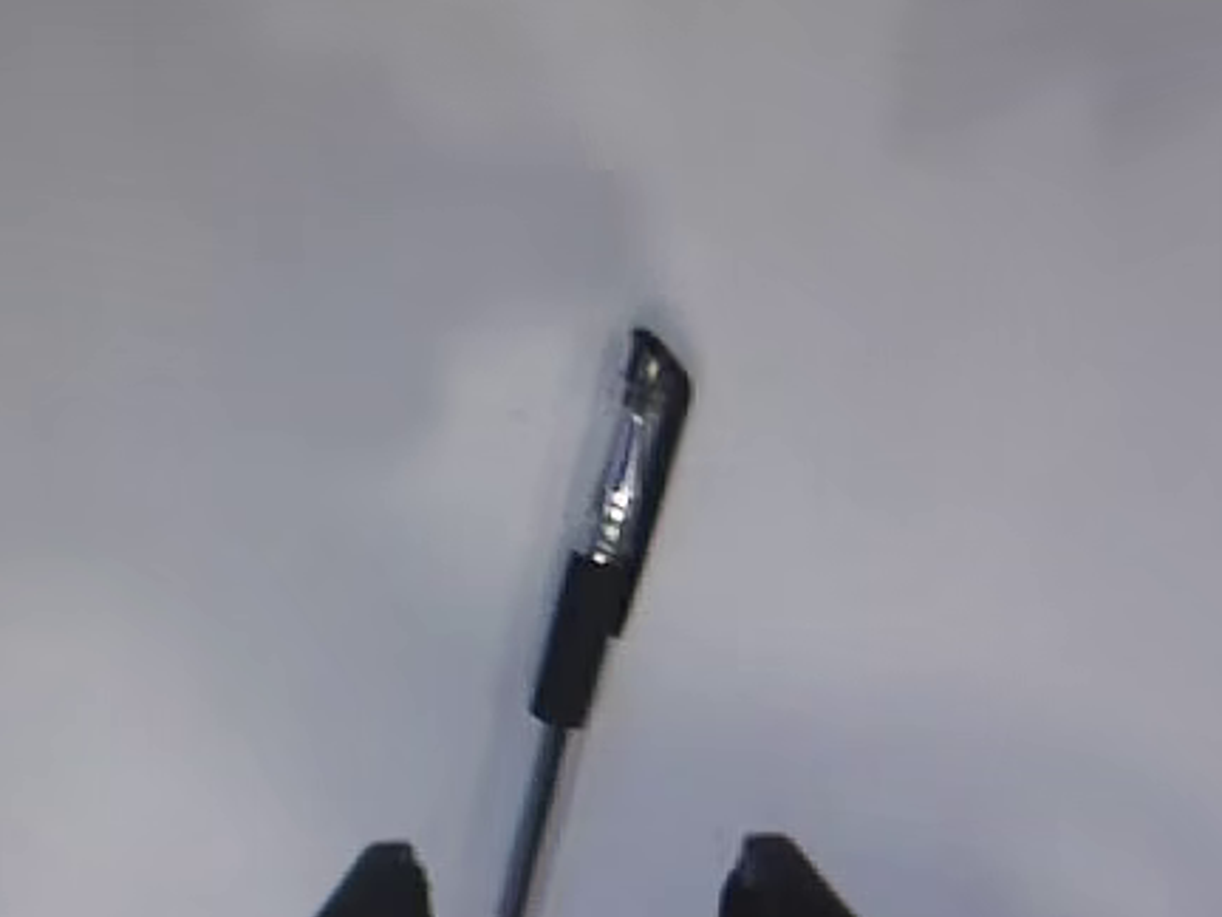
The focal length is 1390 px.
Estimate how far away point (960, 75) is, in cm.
22.1
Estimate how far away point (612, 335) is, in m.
0.231
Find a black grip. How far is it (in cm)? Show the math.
Location: (589, 601)
Edge pixels: (555, 726), (599, 568)
Size in pixels = sqrt((599 - 555)**2 + (726 - 568)**2) = 164 px
True size ~ 2.9 cm
Depth = focal length * true size / size in pixels = 1390 * 2.9 / 164 = 24.6 cm
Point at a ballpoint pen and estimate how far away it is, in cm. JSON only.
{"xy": [609, 550], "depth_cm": 23.2}
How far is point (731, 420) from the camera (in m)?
0.235
